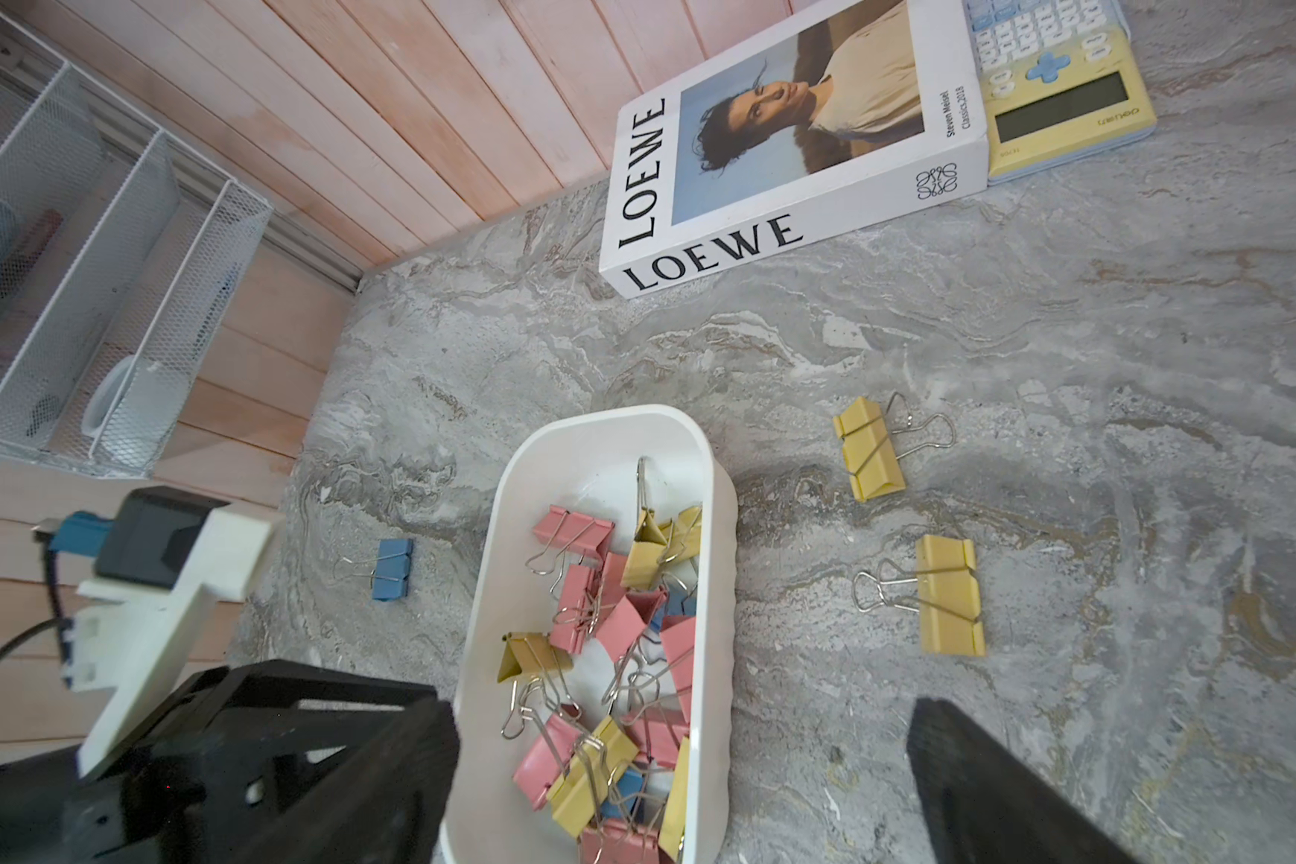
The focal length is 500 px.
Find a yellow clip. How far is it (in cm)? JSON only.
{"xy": [529, 656], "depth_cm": 31.4}
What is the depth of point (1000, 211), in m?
0.302
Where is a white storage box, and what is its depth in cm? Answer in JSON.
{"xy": [509, 851], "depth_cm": 28.6}
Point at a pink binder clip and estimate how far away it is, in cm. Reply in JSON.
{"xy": [678, 634], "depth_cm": 27.0}
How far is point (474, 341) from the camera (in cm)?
53.3
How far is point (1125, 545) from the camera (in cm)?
22.5
